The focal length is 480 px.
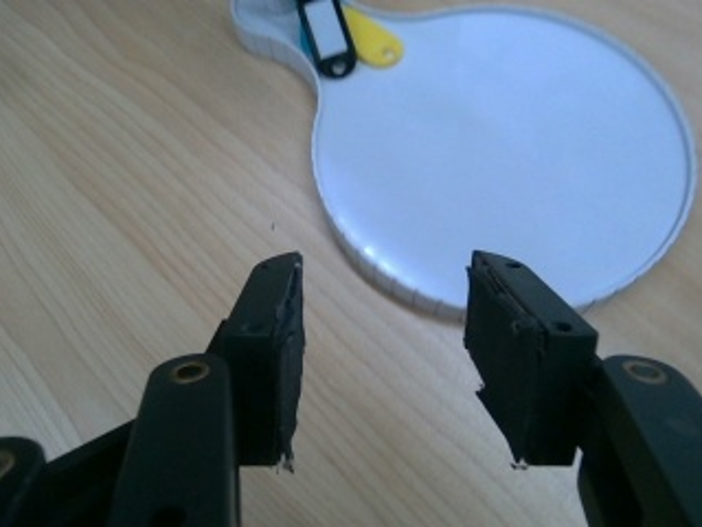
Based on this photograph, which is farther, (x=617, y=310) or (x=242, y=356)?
(x=617, y=310)

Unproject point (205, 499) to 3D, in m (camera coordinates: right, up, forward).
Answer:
(-0.015, -0.024, 0.049)

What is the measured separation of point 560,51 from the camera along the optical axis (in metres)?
0.238

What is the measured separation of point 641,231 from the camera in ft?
0.642

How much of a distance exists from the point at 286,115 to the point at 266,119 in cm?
1.0

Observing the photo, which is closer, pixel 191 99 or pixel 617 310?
pixel 617 310

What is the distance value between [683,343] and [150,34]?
315mm

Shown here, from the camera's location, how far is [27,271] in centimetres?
22.2

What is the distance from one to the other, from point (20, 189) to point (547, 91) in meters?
0.268

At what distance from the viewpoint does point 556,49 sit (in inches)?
9.38

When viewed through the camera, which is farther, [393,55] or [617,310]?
[393,55]

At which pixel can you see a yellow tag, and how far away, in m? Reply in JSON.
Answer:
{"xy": [378, 45], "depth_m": 0.245}

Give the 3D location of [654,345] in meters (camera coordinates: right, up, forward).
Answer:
(0.121, -0.033, 0.190)

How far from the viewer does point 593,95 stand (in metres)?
0.225

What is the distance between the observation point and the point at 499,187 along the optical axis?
0.681 ft

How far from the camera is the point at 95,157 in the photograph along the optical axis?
0.246 m

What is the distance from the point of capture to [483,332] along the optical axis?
0.315 ft

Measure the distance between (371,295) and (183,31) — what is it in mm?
198

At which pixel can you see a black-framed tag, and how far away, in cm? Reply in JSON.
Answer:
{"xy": [325, 38], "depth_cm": 24.2}
